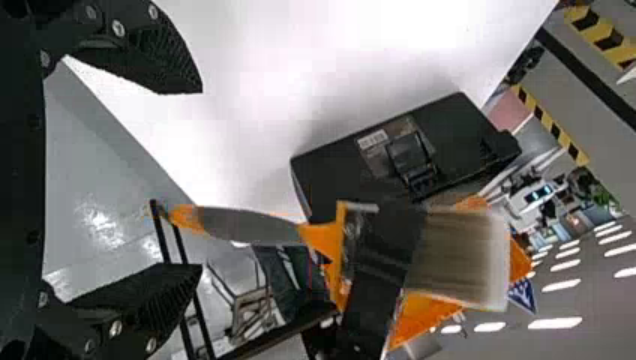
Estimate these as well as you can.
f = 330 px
Estimate depth: the spot at pixel (26, 134). -> 8 cm
Taking the spot at pixel (398, 51) as the closer one, how much farther is the spot at pixel (584, 159)? -> 180 cm
Could you estimate how far the spot at pixel (488, 33) is from the camera? -> 46 cm
